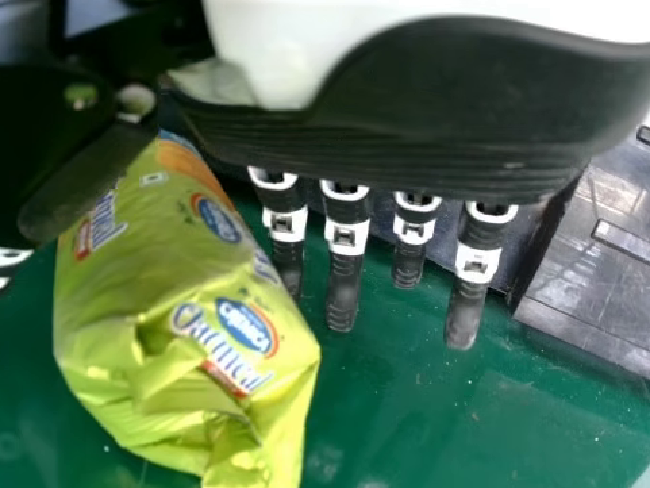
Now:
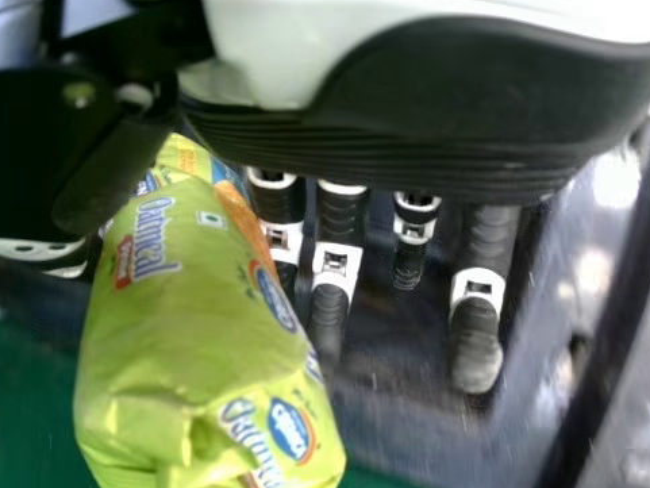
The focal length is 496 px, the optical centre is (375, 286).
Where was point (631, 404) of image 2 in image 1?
[604, 164]
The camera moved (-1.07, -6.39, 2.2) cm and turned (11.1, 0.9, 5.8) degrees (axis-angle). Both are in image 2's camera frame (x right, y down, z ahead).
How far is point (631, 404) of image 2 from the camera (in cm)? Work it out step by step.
Same point in image 1: (604, 164)
Lens distortion: too large to triangulate
Depth by eye ≈ 16.2 cm
